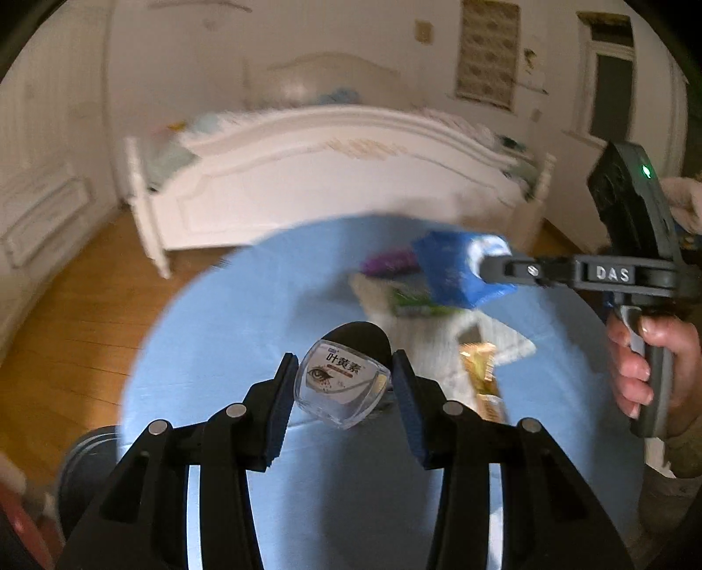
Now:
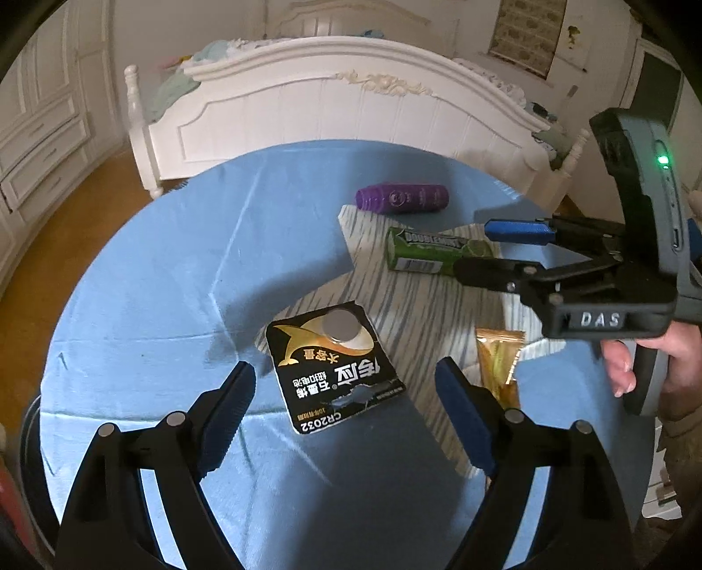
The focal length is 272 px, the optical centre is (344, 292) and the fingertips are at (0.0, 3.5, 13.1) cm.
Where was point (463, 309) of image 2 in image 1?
[448, 337]
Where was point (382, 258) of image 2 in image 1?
[387, 310]
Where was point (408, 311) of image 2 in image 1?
[409, 344]
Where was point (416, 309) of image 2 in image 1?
[414, 342]
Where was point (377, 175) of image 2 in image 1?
[375, 247]
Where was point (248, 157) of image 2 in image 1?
[275, 239]
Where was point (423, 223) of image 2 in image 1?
[416, 281]
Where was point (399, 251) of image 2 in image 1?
[399, 302]
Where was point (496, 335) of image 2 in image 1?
[475, 348]
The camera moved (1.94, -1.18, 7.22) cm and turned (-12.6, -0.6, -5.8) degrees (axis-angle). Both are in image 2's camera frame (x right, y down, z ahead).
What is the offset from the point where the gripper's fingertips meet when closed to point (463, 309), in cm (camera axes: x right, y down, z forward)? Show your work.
In image 1: (448, 337)
Lens distortion: too large to triangulate
Depth ≈ 17.5 cm
Right of the camera ≈ 8.2 cm
Down from the camera ≈ 1.2 cm
Offset = (right, down, depth) − fingertips = (8.2, 1.2, 17.5) − (0.0, 3.5, 13.1) = (8.2, -2.3, 4.4) cm
Between the fingers? no
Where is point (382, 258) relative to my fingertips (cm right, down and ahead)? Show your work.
In image 1: (387, 310)
Lens distortion: small
With the camera's turn undone = (387, 310) rotated by (12.6, 0.6, 5.8) degrees = (391, 254)
Shift in x = 391 − 382 = 9 px, too small to triangulate
Depth ≈ 19.2 cm
Right of the camera = (x − centre x) × depth ÷ focal length = (382 − 344) × 19.2 ÷ 272 = 2.7 cm
Down from the camera = (y − centre y) × depth ÷ focal length = (258 − 292) × 19.2 ÷ 272 = -2.4 cm
Offset = (right, down, depth) − fingertips = (2.7, -2.4, 19.2) − (0.0, 3.5, 13.1) = (2.7, -5.9, 6.1) cm
Between the fingers? no
